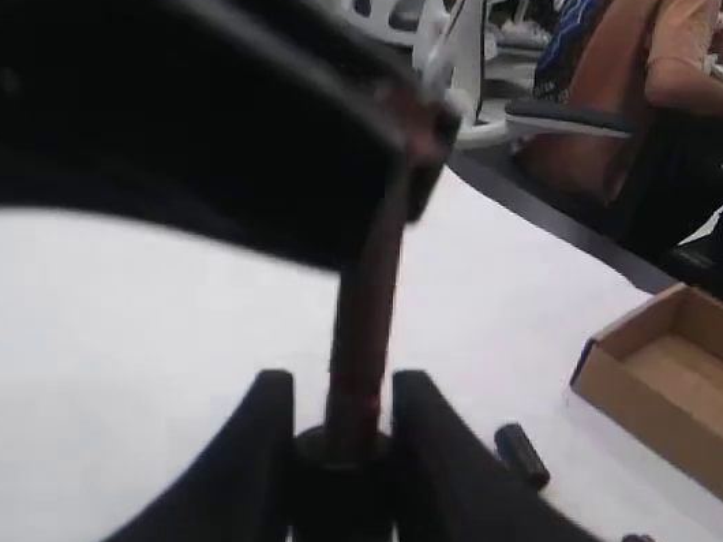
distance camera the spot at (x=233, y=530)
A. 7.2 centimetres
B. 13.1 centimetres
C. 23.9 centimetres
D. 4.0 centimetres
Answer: A
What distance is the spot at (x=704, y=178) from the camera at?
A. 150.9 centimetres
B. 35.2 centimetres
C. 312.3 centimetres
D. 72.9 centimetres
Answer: A
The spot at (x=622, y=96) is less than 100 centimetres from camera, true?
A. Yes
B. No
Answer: B
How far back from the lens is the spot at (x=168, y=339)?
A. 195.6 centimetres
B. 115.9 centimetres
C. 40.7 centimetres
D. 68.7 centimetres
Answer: C
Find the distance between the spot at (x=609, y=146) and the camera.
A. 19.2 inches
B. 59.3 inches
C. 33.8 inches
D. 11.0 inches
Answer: B
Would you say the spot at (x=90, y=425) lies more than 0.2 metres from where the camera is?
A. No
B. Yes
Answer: B
